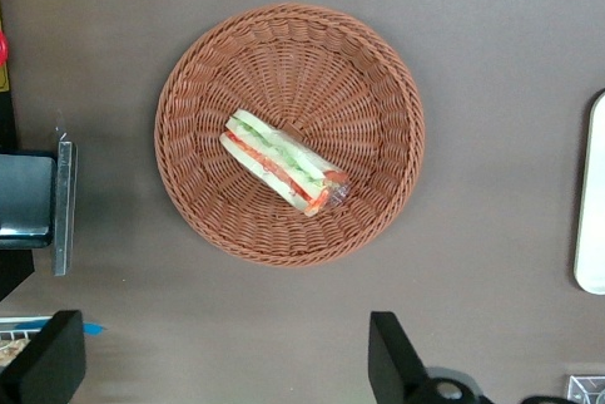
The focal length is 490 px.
breadth of the reddish-brown wicker basket:
11 inches
